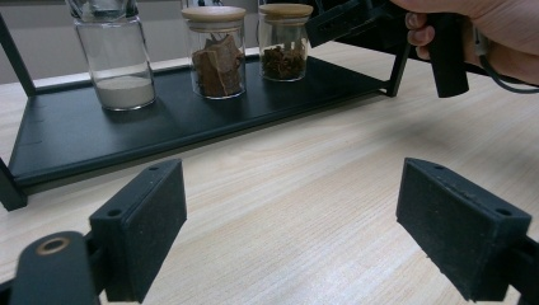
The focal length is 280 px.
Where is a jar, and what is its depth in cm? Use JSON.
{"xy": [216, 34], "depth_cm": 27.5}
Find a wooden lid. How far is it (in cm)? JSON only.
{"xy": [202, 14], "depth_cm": 26.4}
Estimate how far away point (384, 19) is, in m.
0.222
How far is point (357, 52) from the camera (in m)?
0.556
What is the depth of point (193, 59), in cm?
29.5
